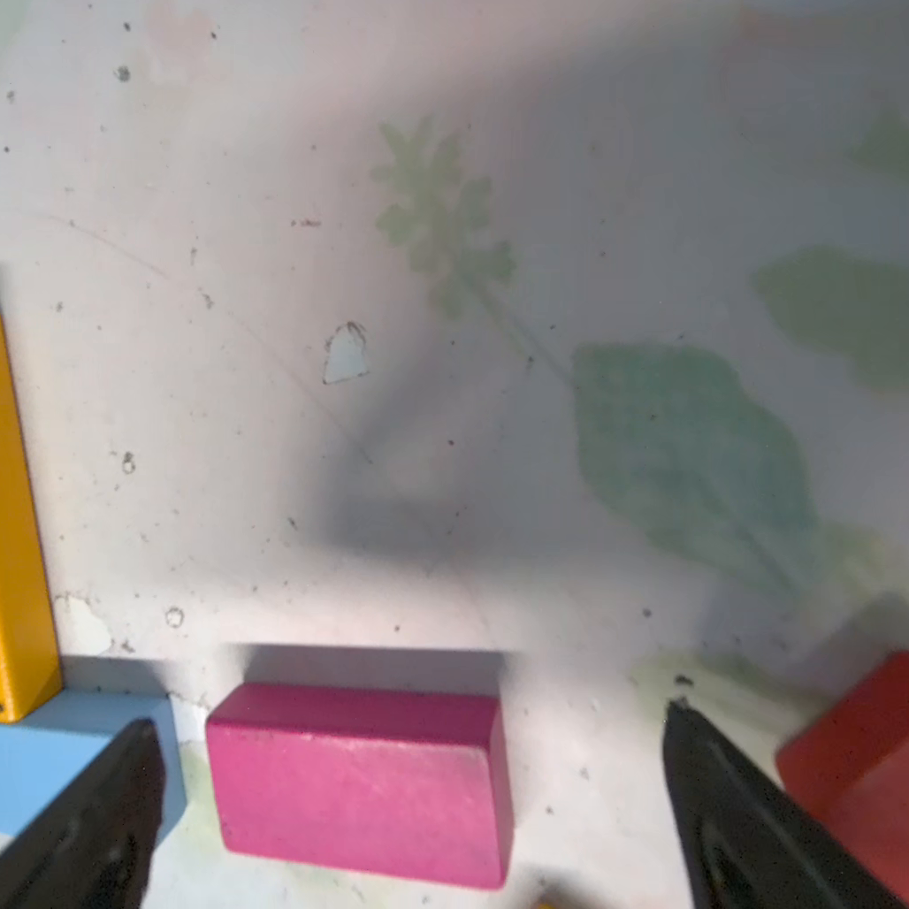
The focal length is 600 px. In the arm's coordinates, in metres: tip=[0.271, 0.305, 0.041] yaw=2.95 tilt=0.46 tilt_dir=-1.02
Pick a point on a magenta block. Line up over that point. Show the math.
Magenta block: at (357, 775)
Going straight down, the gripper lands at: (440, 640)
Gap right in the picture: about -0.012 m
Gap up in the picture: about -0.021 m
Picture right, in the arm's axes = (cos(yaw), sin(yaw)) = (cos(2.95), sin(2.95)) = (-0.982, 0.190)
Picture up, in the arm's axes = (-sin(yaw), cos(yaw)) = (-0.190, -0.982)
Move = gap right * picture right + gap up * picture up = -0.012 * (-0.982, 0.190) + (-0.021) * (-0.190, -0.982) = (0.016, 0.018) m
Goal = tip + move = (0.271, 0.305) + (0.016, 0.018) = (0.287, 0.323) m
Distance to move = sqrt(0.016^2 + 0.018^2) = 0.024 m
Lined up to begin with (within 0.02 m)? 0.024 >= 0.02, so no
